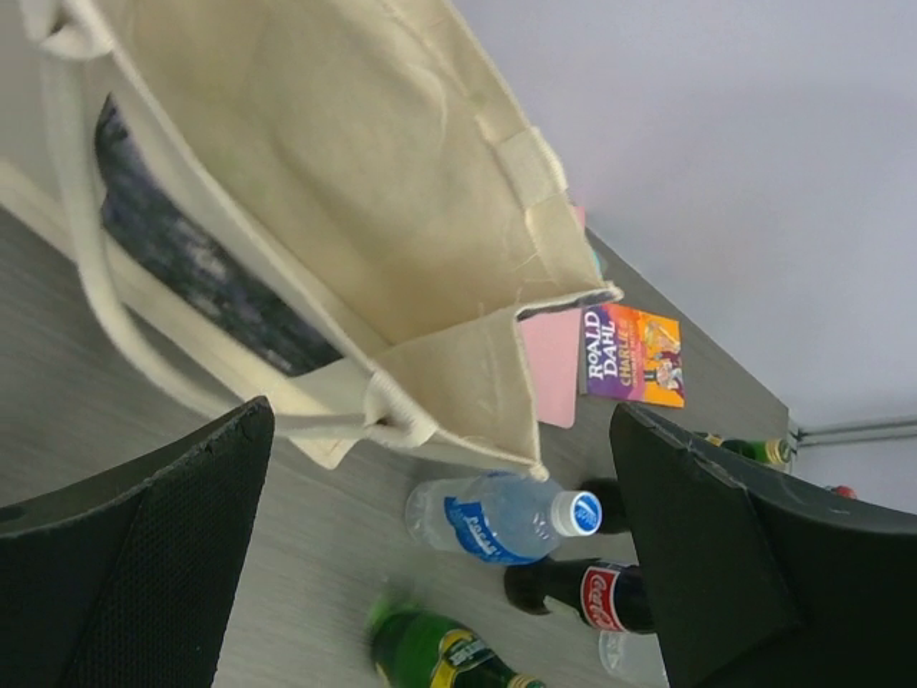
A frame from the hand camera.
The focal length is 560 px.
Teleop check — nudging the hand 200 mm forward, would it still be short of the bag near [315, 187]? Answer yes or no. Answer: Yes
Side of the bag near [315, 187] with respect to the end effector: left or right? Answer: Going by the photo, left.
